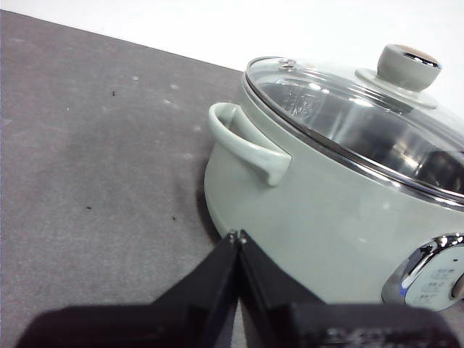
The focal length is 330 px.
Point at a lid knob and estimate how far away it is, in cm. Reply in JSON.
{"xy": [408, 68], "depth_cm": 25.0}
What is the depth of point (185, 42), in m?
0.730
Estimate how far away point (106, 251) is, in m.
0.257
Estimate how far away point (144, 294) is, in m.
0.237
